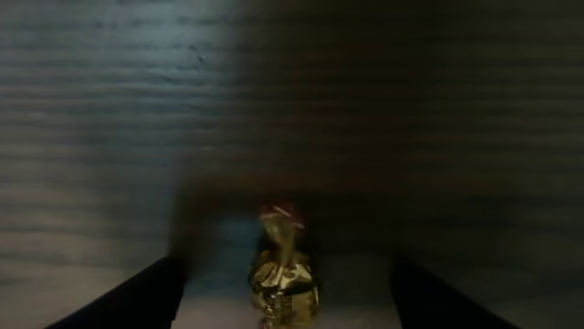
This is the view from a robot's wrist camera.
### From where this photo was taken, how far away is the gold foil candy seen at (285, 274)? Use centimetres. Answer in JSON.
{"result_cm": 8.2}

